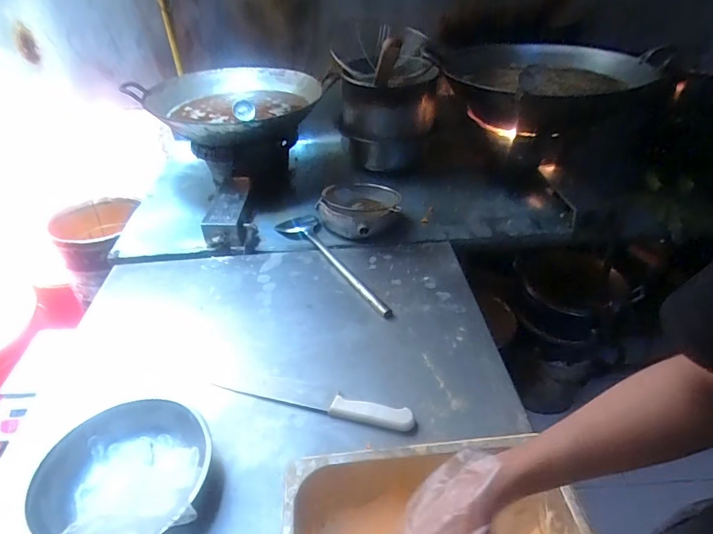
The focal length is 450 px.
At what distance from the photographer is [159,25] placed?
1.883 m

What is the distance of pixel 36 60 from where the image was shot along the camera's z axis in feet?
6.464

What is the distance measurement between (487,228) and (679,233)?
499 mm

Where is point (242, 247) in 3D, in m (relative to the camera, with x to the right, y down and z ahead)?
(-0.287, -0.049, 1.118)

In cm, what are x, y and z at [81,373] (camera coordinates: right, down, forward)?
(-69.5, 26.9, 112.6)

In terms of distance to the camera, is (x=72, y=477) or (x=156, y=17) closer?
(x=72, y=477)

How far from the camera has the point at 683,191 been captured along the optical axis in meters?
1.237

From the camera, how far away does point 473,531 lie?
0.350m

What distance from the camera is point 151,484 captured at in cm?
64.0

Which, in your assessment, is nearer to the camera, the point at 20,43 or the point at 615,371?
the point at 615,371

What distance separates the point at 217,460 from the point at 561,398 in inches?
54.00

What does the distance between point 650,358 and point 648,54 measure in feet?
3.460

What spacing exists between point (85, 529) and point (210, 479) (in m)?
0.183

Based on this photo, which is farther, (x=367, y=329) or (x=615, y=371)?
(x=615, y=371)

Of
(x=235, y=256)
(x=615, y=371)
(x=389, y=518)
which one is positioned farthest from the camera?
(x=615, y=371)

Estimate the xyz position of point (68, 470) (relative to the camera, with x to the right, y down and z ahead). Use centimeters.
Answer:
(-39.9, 28.2, 61.7)

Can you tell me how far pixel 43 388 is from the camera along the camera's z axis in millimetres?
1195

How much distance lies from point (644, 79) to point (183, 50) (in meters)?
1.920

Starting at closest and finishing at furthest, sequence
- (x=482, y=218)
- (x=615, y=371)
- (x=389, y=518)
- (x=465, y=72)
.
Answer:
(x=389, y=518) < (x=482, y=218) < (x=465, y=72) < (x=615, y=371)

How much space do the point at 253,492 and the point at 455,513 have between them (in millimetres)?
361

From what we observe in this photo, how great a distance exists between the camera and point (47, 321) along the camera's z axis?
179.2 centimetres

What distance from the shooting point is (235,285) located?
101.2cm

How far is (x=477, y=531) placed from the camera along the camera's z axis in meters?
0.350
